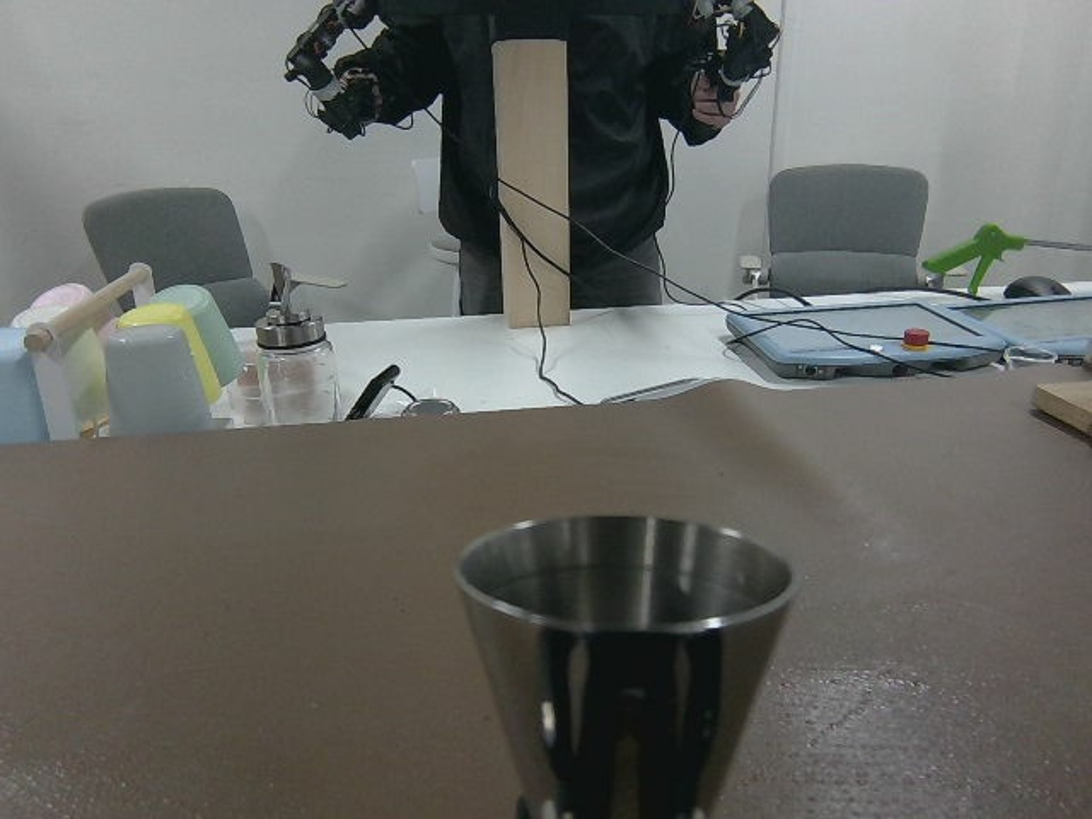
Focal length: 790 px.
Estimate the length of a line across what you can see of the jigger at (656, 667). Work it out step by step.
Real size ≈ 6.2 cm
Edge pixels: (487, 667), (763, 667)
Apparent size = 763 - 487 = 276 px
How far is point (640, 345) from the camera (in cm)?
112.5
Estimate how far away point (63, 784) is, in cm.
27.5
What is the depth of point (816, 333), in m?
1.044
